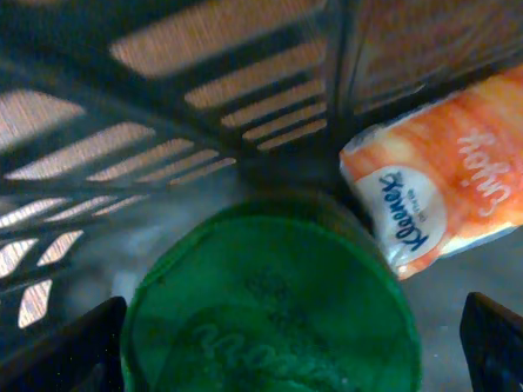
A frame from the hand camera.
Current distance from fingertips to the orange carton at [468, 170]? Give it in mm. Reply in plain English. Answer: My estimate: 78 mm.
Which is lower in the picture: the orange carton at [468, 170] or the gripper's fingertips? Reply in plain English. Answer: In the picture, the gripper's fingertips appear lower than the orange carton at [468, 170].
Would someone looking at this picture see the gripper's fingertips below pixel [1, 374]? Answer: No.
